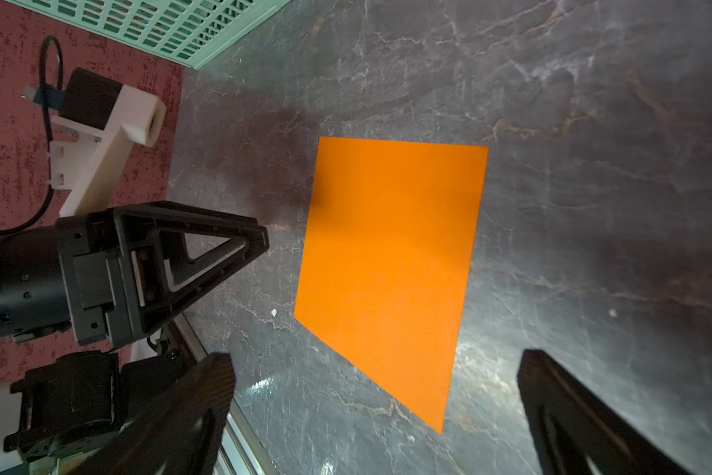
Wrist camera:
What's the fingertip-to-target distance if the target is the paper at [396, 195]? 11.6 cm
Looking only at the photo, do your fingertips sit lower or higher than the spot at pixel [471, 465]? higher
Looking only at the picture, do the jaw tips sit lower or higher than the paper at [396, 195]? lower
